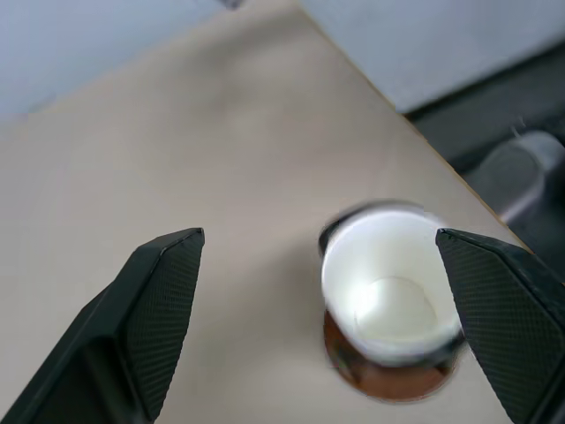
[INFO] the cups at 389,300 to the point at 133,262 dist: 16.9 cm
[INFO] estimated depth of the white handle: no white handle in view
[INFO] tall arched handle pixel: not visible
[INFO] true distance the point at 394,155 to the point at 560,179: 20.7 cm
